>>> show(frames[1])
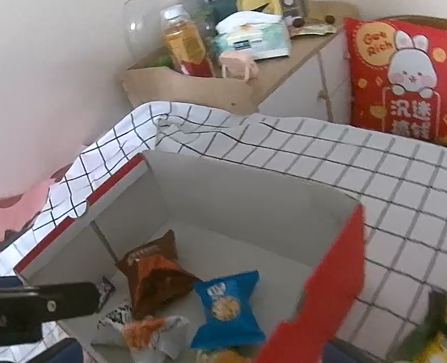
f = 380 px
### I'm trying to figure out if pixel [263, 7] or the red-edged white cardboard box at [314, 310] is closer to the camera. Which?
red-edged white cardboard box at [314, 310]

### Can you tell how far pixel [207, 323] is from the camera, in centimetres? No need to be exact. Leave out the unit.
32

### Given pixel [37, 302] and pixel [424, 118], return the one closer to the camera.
pixel [37, 302]

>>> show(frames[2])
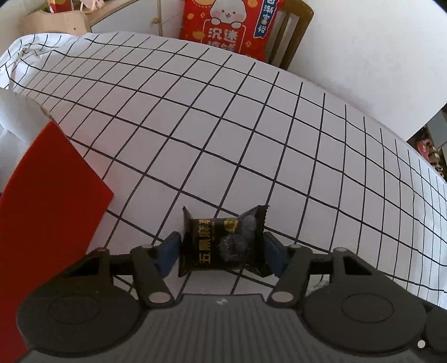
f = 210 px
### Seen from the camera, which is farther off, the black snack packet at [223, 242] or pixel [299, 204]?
pixel [299, 204]

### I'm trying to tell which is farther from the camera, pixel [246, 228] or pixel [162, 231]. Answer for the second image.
pixel [162, 231]

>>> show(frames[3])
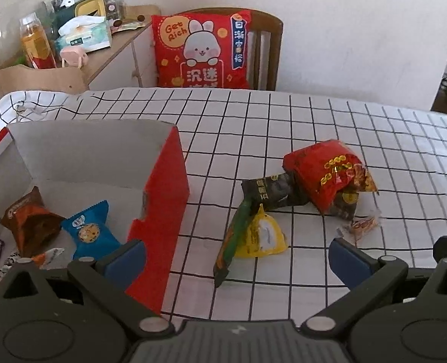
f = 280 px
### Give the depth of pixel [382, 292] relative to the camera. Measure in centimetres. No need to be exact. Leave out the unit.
7

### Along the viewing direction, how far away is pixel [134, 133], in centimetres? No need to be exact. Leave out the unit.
31

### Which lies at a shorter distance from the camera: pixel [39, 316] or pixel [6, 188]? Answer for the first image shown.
pixel [39, 316]

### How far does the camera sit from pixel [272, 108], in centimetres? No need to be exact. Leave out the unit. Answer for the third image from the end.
71

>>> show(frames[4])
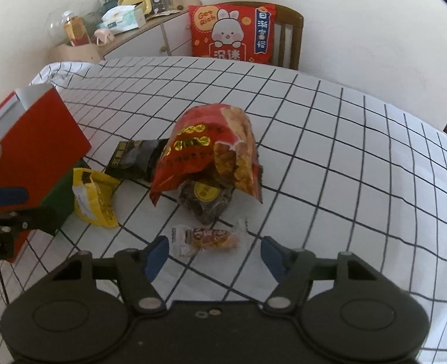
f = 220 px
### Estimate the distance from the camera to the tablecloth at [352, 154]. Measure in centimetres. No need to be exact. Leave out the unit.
21

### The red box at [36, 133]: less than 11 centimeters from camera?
no

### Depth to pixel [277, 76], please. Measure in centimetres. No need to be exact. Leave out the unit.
31

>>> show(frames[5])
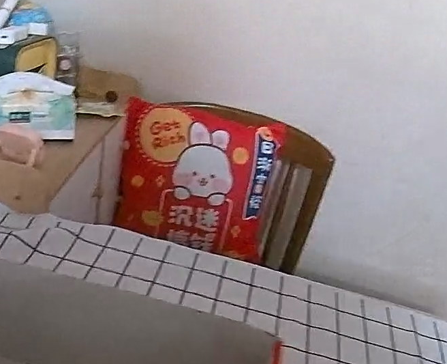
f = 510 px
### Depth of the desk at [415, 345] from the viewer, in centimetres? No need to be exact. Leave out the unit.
59

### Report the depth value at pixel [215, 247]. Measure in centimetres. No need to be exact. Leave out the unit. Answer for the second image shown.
14

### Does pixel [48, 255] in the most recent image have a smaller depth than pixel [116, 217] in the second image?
no

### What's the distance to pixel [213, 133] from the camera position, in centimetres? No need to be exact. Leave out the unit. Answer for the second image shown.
21

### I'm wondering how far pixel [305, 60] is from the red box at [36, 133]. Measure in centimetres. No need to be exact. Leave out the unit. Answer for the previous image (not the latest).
99

